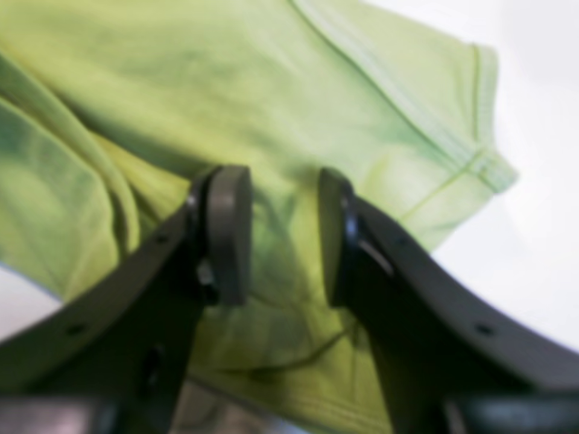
The distance between the lens and the spot at pixel x=254, y=352 is 0.113 m.
In camera coordinates, the spot at pixel x=408, y=55 has a depth of 0.126 m.
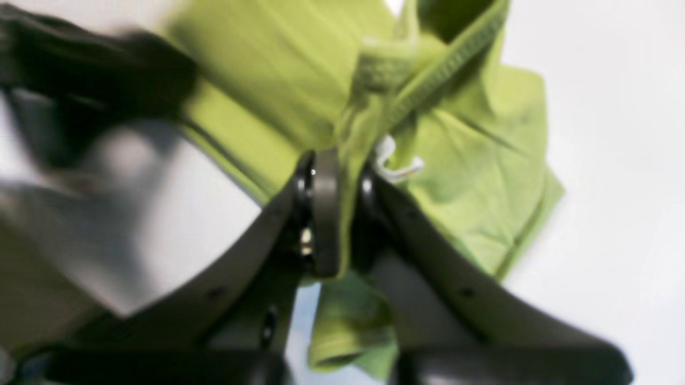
The distance between the lens and the spot at pixel x=545, y=281 is 0.218 m.
In camera coordinates, the spot at pixel x=569, y=284 has a depth of 0.221 m.
